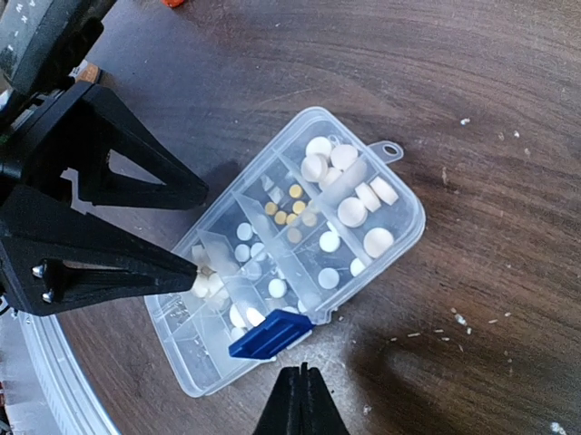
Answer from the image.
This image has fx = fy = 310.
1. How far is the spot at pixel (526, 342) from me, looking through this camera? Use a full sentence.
The spot at pixel (526, 342) appears at a camera distance of 7.9 cm.
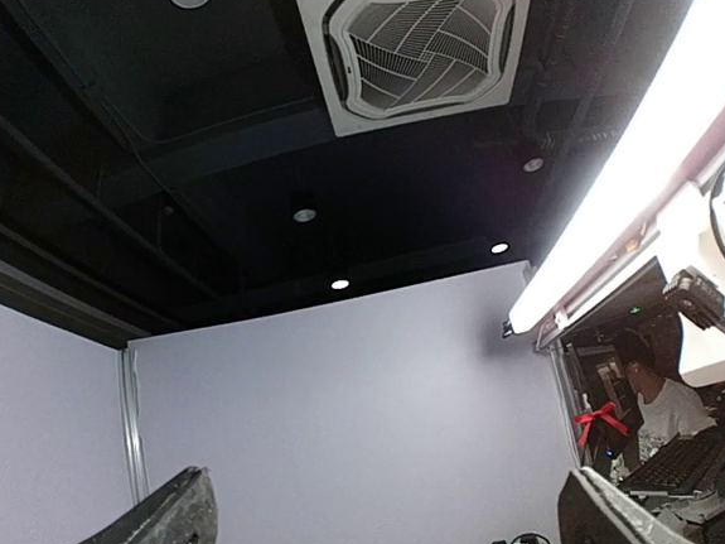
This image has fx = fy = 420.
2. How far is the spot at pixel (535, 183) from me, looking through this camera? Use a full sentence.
The spot at pixel (535, 183) appears at a camera distance of 316.9 cm.
